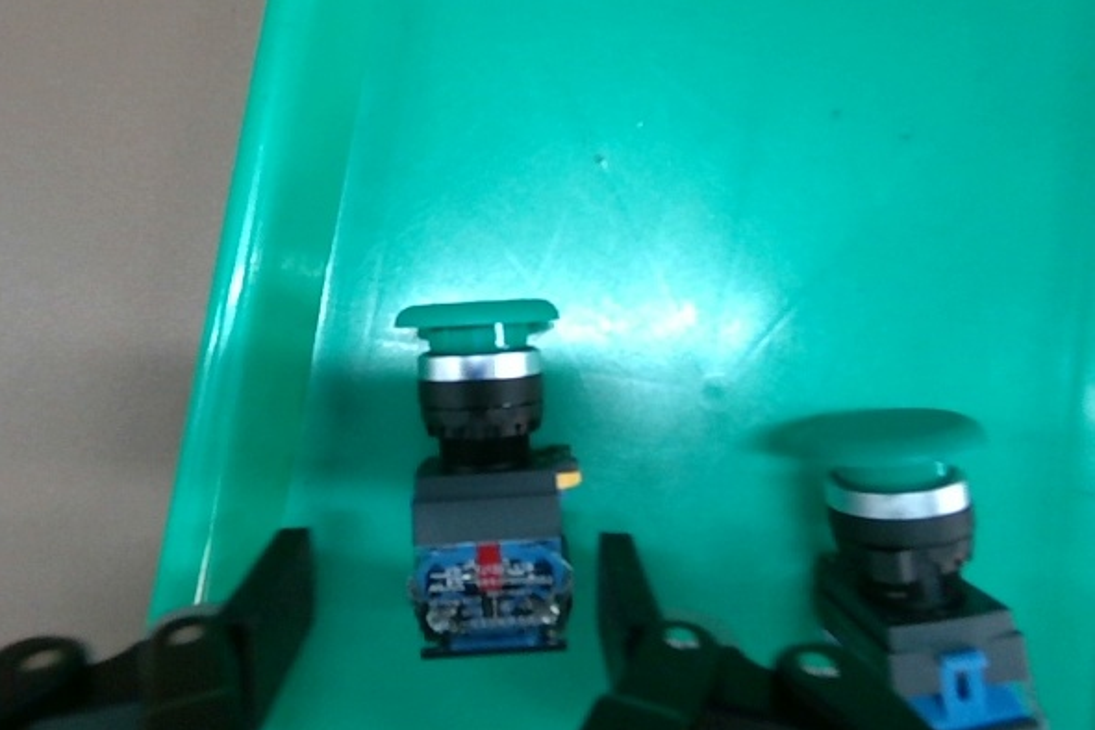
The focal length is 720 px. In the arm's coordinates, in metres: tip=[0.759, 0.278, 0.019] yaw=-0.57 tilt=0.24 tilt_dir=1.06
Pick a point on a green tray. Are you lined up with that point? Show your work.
Green tray: pixel (755, 113)
Going straight down, the gripper lands at: (459, 567)
Gap right in the picture ≈ 0.080 m
Gap up in the picture ≈ 0.114 m
Picture right, in the arm's axes = (cos(yaw), sin(yaw)) = (cos(-0.57), sin(-0.57)) = (0.842, -0.540)
Picture up, in the arm's axes = (-sin(yaw), cos(yaw)) = (0.540, 0.842)
Move = gap right × picture right + gap up × picture up = 0.080 × (0.842, -0.540) + 0.114 × (0.540, 0.842) = (0.129, 0.053) m
New position = tip + move = (0.759, 0.278) + (0.129, 0.053) = (0.888, 0.331) m
Distance to move = √(0.129² + 0.053²) = 0.139 m
Lined up (within 0.02 m)? 0.139 ≥ 0.02, so no
